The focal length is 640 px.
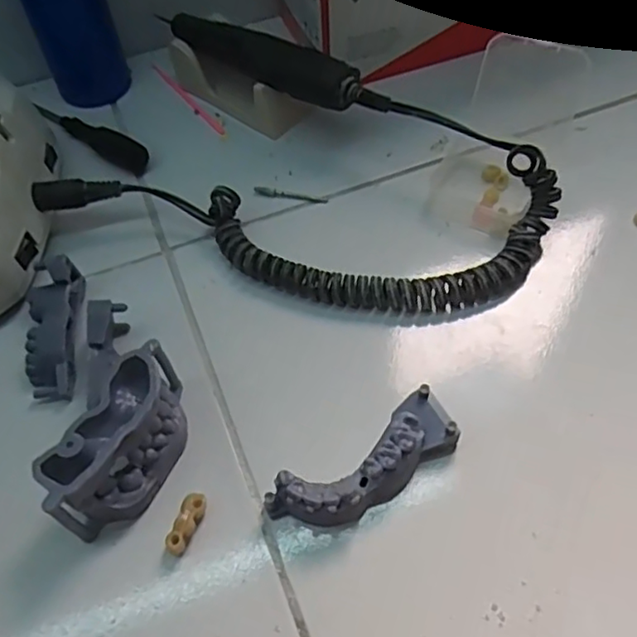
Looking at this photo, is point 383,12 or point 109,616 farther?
point 383,12

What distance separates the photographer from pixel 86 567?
0.27m

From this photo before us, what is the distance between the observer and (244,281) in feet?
1.13

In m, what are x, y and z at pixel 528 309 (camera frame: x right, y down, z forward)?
(0.106, -0.005, 0.327)

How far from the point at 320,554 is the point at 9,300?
0.20 m

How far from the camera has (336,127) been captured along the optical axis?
1.333 feet

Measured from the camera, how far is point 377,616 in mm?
252

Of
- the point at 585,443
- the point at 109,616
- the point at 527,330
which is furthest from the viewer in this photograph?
the point at 527,330

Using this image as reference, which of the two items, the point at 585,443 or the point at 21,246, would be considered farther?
the point at 21,246

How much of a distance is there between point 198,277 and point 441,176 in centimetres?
15.4

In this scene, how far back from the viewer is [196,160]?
1.312 feet

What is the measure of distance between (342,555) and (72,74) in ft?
1.12

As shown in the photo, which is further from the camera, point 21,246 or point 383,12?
point 383,12

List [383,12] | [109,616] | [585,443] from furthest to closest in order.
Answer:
[383,12], [585,443], [109,616]

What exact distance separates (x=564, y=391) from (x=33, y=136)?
0.32 m

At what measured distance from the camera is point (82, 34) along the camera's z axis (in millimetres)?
398

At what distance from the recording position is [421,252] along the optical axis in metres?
0.35

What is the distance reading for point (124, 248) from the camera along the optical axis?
0.36 meters

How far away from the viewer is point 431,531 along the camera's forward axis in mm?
269

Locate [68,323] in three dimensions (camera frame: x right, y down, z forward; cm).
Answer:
(-12.5, 0.2, 31.8)

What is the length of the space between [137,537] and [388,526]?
4.24 inches

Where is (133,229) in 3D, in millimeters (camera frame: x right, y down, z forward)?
(-107, -52, 370)

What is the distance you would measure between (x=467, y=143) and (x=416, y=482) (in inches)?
8.52
